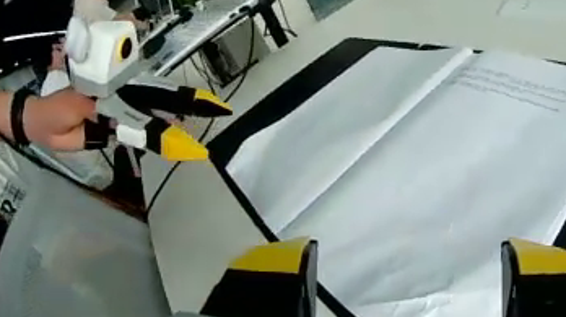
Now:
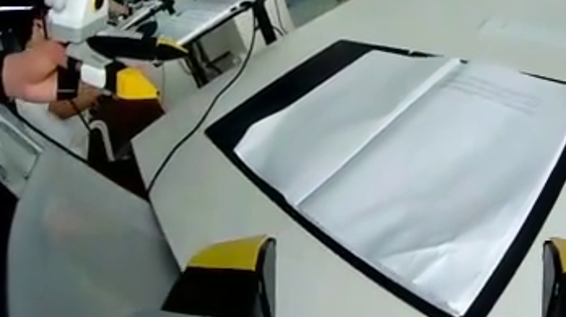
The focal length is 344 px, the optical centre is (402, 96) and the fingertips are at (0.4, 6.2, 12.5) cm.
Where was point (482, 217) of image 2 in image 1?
[487, 256]
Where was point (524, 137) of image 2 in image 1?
[551, 139]
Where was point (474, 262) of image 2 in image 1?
out of view
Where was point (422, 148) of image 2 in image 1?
[422, 162]
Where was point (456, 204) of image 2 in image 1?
[461, 233]
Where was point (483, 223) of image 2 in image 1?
[488, 264]
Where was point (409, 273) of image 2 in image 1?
out of view
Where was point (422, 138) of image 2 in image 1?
[423, 149]
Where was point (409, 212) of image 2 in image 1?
[397, 248]
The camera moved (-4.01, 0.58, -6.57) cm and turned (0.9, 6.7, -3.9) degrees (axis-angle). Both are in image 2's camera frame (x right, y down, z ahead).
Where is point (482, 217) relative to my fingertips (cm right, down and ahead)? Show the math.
Same point in image 1: (487, 256)
Lens distortion: too large to triangulate
Depth: about 25.9 cm
Right of the camera: about 6.5 cm
Down from the camera: about 9.7 cm
From the fingertips = (right, down, depth) - fingertips = (6.5, 9.7, 25.9) - (0.4, 6.2, 12.5) = (6.1, 3.5, 13.4) cm
Would the fingertips close on that exact spot? no
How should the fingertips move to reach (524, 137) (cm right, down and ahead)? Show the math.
Same point in image 1: (551, 139)
Lens distortion: significant, but it mostly cancels in the depth
Without the rotation = (551, 139) rotated by (-0.9, -6.7, 3.9) degrees = (502, 151)
Parallax in x = 502 - 524 = -22 px
Pixels from centre = 502 - 402 = 100 px
Depth = (focal length * move right - pixels from centre * move ahead) / parallax = (344 * (-4.01) - 100 * (-6.57)) / (-22) = (-1379.44 - (-657)) / (-22) = -722.44 / (-22) = 32.8 cm
Right of the camera: about 12.3 cm
Down from the camera: about 4.1 cm
From the fingertips = (right, down, depth) - fingertips = (12.3, 4.1, 32.8) - (0.4, 6.2, 12.5) = (11.9, -2.1, 20.3) cm
Would the fingertips close on that exact spot? no
